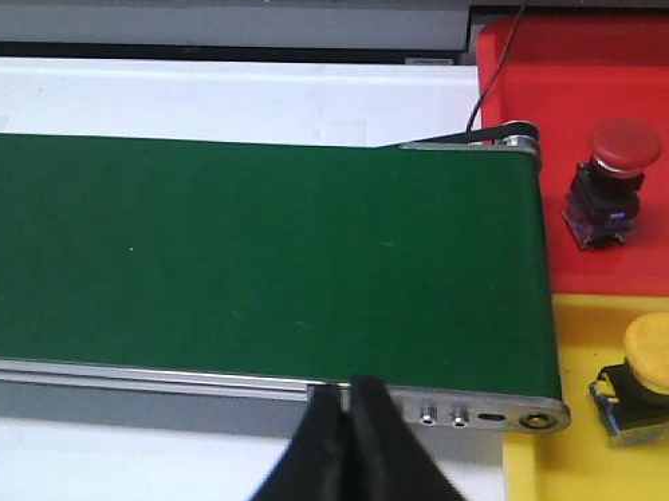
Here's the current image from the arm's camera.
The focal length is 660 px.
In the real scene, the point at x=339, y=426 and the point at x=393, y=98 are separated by 44.2cm, point to point.
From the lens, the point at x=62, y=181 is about 37.7cm away.
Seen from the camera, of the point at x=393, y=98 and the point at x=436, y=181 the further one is the point at x=393, y=98.
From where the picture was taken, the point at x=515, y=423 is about 29.1cm away.
